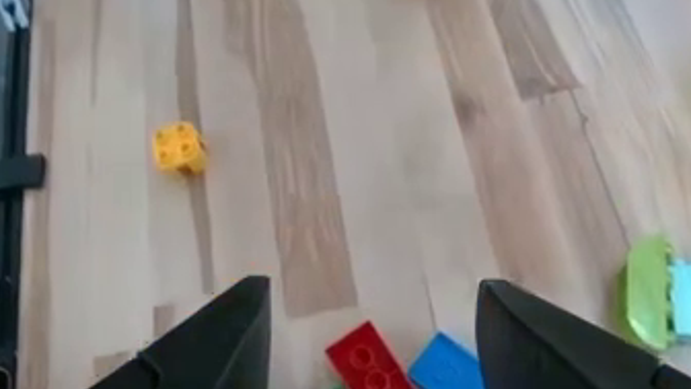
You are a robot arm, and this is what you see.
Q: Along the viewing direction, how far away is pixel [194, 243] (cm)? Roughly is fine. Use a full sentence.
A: The camera depth at pixel [194, 243] is 45 cm.
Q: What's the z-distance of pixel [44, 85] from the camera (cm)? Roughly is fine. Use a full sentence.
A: The camera sees pixel [44, 85] at a depth of 53 cm.
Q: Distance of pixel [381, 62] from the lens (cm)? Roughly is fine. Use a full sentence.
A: Measured from the camera, pixel [381, 62] is 48 cm away.
